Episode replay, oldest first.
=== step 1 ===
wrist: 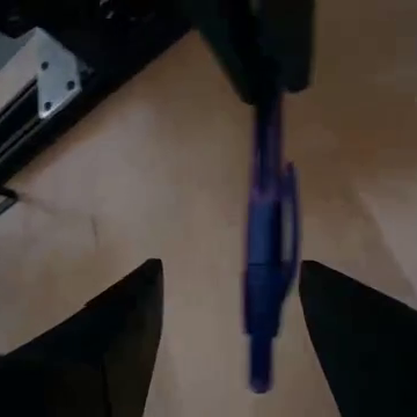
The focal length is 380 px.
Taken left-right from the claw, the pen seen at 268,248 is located 1.1 centimetres to the right.
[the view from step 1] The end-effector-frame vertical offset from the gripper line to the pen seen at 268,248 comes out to 0.7 centimetres up.
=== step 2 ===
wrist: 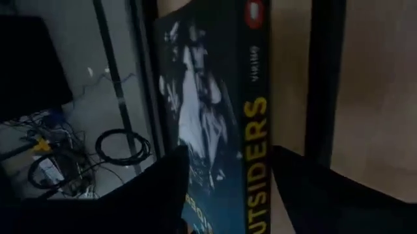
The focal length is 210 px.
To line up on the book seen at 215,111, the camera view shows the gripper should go up.
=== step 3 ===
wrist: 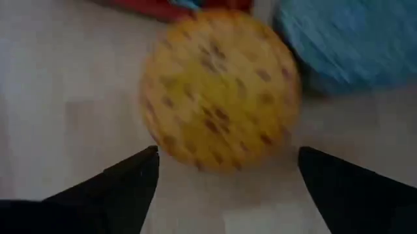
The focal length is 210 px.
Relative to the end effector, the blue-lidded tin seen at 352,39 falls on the right.
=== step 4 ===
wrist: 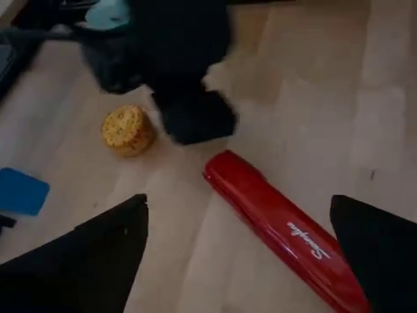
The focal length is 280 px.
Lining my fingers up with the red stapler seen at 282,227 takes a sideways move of 4.4 centimetres to the right.
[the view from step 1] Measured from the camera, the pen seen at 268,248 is 11.1 centimetres away.
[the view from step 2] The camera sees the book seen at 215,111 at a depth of 9.5 centimetres.
